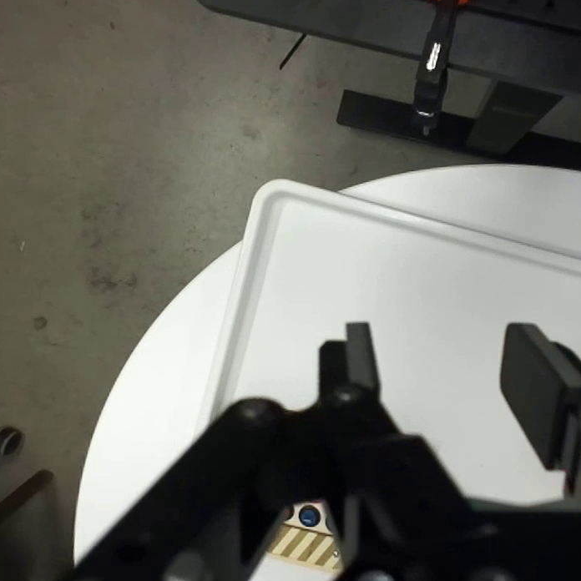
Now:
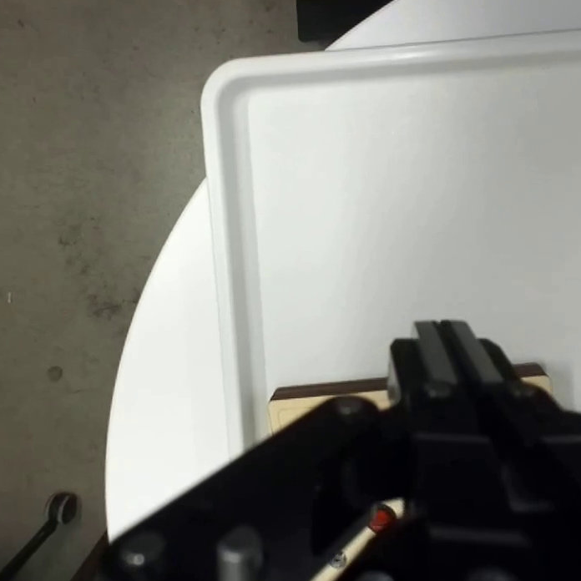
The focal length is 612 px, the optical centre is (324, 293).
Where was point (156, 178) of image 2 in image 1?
[184, 187]
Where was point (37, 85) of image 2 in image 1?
[109, 79]
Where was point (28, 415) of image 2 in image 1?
[4, 351]
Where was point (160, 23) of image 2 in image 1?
[229, 65]
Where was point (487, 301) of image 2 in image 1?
[396, 384]
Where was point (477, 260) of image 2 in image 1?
[398, 356]
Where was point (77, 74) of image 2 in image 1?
[146, 82]
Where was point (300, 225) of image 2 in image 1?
[292, 297]
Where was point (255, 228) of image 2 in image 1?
[262, 288]
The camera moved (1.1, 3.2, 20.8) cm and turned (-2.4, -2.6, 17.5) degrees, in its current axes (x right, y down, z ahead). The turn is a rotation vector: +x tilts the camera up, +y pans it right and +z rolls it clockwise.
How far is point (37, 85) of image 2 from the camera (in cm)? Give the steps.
In image 1: (109, 79)
Lens distortion: small
With the camera's turn undone = (109, 79) rotated by (2.4, 2.6, -17.5) degrees = (79, 125)
Disparity in x = 79 − 37 = 42 px
Pixels from centre = 79 − 324 = -245 px
Depth = (focal length × move right − pixels from centre × move ahead) / disparity = (612 × 1.1 − (-245) × 20.8) / 42 = (673.2 − (-5096)) / 42 = 5769.2 / 42 = 137.4 cm
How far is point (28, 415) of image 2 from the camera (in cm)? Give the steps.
In image 1: (4, 351)
Lens distortion: small
With the camera's turn undone = (4, 351) rotated by (2.4, 2.6, -17.5) degrees = (67, 411)
Disparity in x = 67 − 28 = 39 px
Pixels from centre = 67 − 324 = -257 px
Depth = (focal length × move right − pixels from centre × move ahead) / disparity = (612 × 1.1 − (-257) × 20.8) / 39 = (673.2 − (-5345.6)) / 39 = 6018.8 / 39 = 154.3 cm
